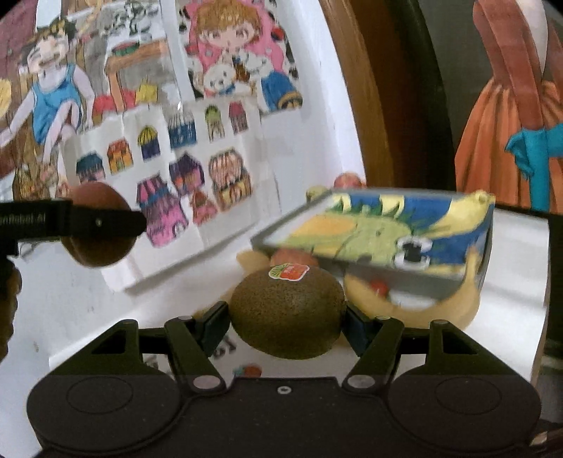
1. At a constant speed, which of the kiwi at (287, 314) or the small red fruit at (380, 285) would the camera reach sooner if heading straight for it?
the kiwi
2. To start with the leftmost of the two items in the image, which should the arm pick up, the kiwi at (287, 314) or the banana at (457, 303)?
the kiwi
3. Which way should the small red fruit at (380, 285) slide to get closer to the centre of the photo, right or left?
left
4. After img = np.flipud(img), which side of the kiwi at (287, 314) is the small red fruit at (380, 285) on, left or right?
right
5. Advising a photographer using on-camera flash on two matching objects: which risks being overexposed, the kiwi at (287, 314) or the banana at (457, 303)?
the kiwi
